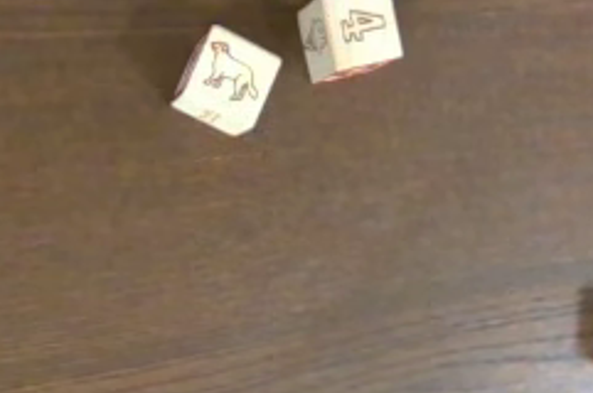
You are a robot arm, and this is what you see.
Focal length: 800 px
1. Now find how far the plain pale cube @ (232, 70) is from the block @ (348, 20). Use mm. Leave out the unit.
51
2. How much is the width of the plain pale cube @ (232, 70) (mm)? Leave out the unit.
32
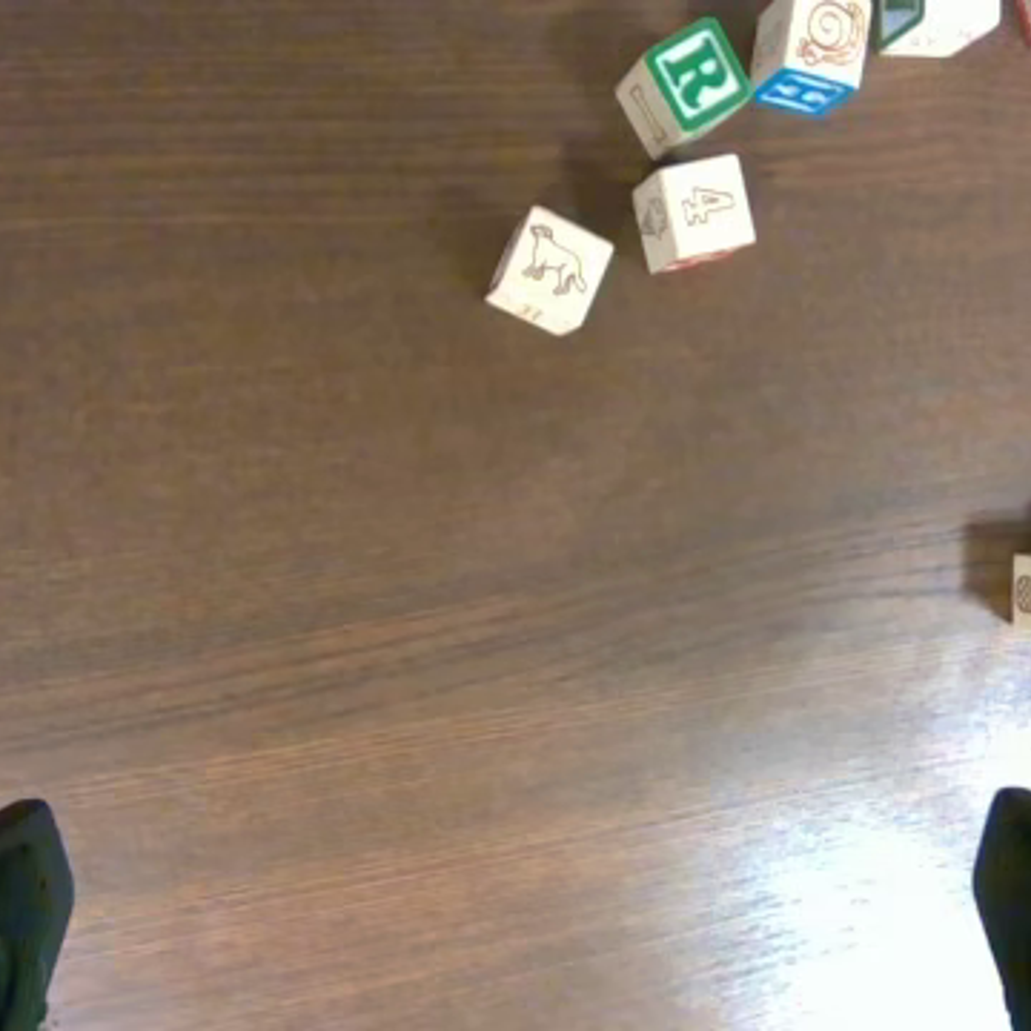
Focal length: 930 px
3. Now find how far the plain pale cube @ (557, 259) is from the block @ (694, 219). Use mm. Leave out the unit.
50
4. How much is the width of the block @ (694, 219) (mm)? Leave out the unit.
36
